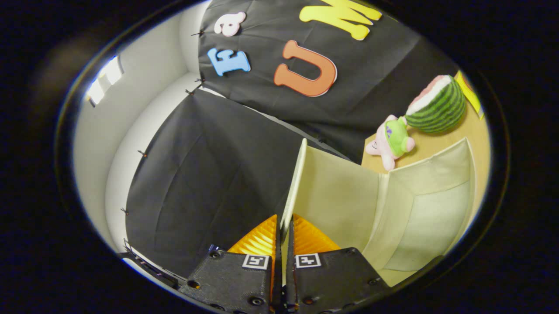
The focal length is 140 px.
the surface at 166,122 distance to camera:
30.2 in.
camera-to-surface at 338,137 distance:
31.6 in.
distance from the surface at 280,61 to the surface at 166,122:
37.5 in.
closest between the surface at 276,88 and the surface at 220,157:
The surface at 276,88.
farther one between the surface at 233,175 and the surface at 280,61:
The surface at 233,175.
